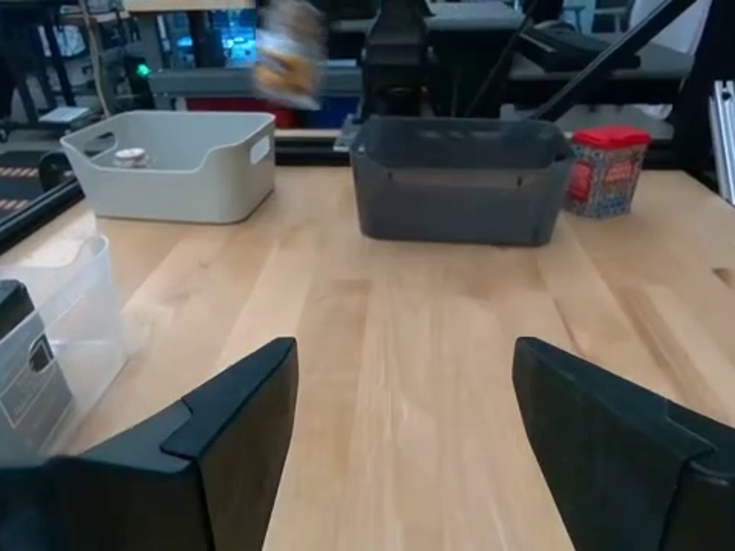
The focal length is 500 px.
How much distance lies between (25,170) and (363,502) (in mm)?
3745

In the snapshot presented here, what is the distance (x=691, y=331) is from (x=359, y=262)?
0.829ft

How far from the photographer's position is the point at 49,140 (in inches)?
142.08

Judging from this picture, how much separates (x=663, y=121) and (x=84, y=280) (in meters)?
0.92

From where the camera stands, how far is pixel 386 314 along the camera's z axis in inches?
14.38

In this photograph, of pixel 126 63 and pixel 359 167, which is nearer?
pixel 359 167

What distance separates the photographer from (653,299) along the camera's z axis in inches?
14.90

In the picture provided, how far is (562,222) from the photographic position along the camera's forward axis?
497mm

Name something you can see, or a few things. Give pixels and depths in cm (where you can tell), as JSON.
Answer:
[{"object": "red tin", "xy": [605, 169], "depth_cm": 47.5}, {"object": "dark bin", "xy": [460, 181], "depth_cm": 42.3}, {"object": "clear bin", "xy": [71, 331]}, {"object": "white bin", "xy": [176, 163]}]

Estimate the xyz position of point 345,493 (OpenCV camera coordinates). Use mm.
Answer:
(-11, 105, 236)

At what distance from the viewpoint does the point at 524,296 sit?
38.4 centimetres

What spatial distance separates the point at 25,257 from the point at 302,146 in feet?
1.18

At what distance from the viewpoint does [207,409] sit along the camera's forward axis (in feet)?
0.23

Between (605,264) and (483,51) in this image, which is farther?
(483,51)

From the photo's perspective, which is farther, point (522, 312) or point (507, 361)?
point (522, 312)

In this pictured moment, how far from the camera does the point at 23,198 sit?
2769mm

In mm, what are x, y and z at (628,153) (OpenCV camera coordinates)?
(249, -116, 478)

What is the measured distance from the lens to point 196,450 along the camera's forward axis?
0.06 m
